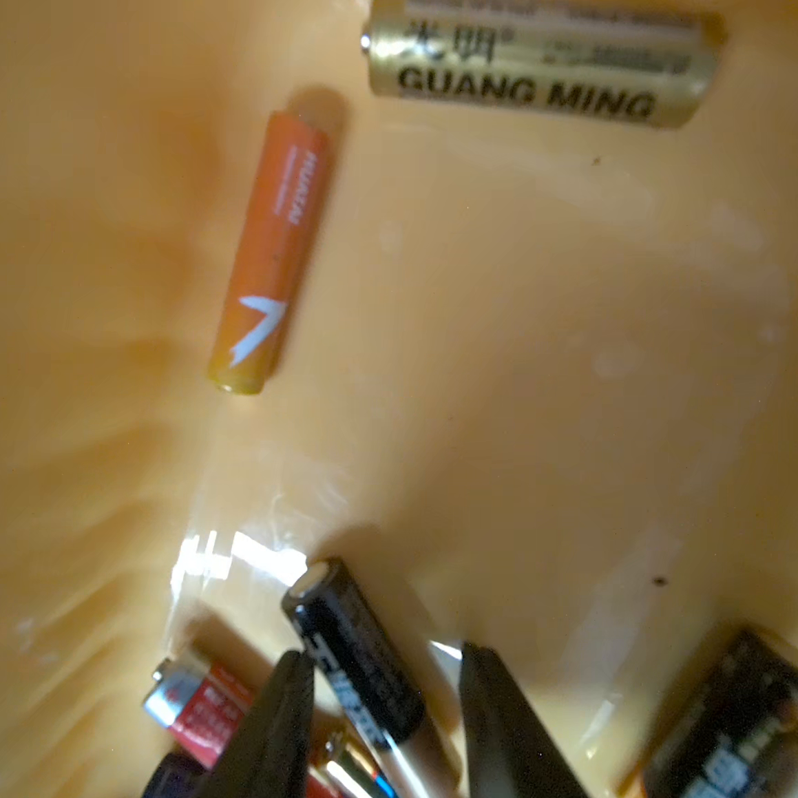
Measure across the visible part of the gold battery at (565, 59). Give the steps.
Actual span ≈ 4.9 cm
Edge pixels: (360, 41), (714, 73)
Span in the image = sqrt((714 - 360)^2 + (73 - 41)^2) = 355 px
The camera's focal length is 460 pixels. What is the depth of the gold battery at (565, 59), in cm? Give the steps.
Distance = focal length * actual span / span in the image = 460 * 4.9 / 355 = 6.3 cm
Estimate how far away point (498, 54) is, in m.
0.065
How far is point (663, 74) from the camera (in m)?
0.063
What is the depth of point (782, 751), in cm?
8.5
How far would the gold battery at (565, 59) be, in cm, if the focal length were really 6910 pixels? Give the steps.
Distance = focal length * actual span / span in the image = 6910 * 4.9 / 355 = 95.4 cm
